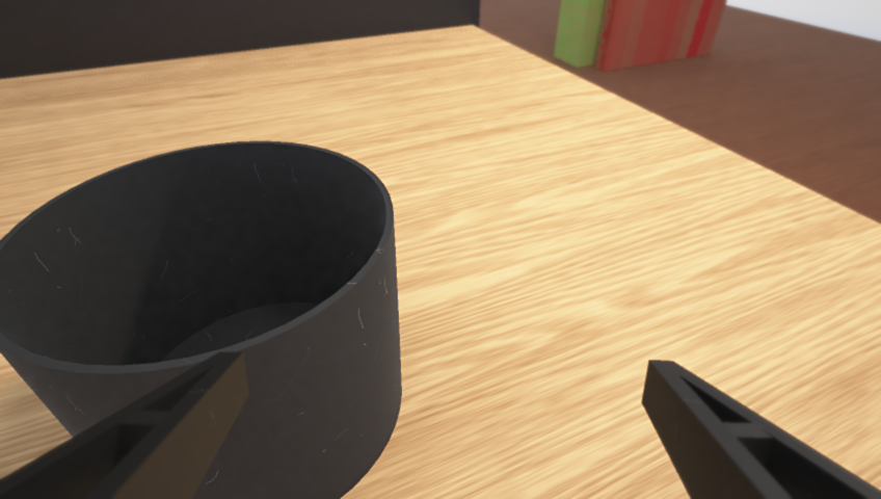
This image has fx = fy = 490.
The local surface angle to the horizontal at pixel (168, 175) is 89°.
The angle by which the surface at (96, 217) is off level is 89°.
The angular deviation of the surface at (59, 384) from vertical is 0°.
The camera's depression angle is 38°.
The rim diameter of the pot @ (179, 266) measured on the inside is 0.117 m.
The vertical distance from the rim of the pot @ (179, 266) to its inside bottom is 0.091 m.
